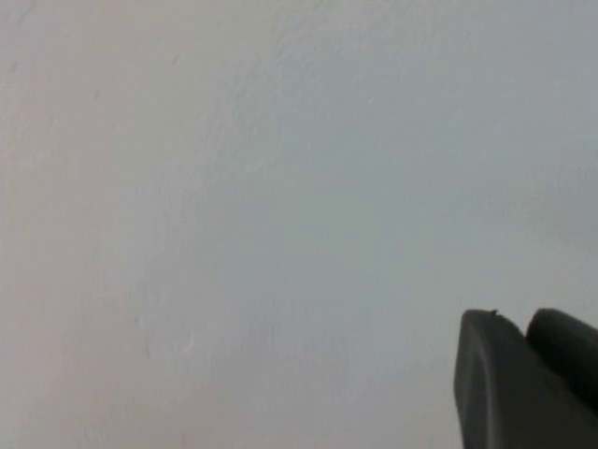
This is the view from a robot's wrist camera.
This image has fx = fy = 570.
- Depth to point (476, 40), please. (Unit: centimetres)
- ~29.8 cm
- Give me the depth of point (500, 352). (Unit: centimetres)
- ~9.0 cm
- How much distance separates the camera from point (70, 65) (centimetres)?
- ~33.2 cm
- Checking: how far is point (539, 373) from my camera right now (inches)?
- ~3.3 in
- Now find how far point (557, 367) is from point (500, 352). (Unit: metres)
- ~0.014 m
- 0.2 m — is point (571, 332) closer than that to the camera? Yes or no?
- Yes
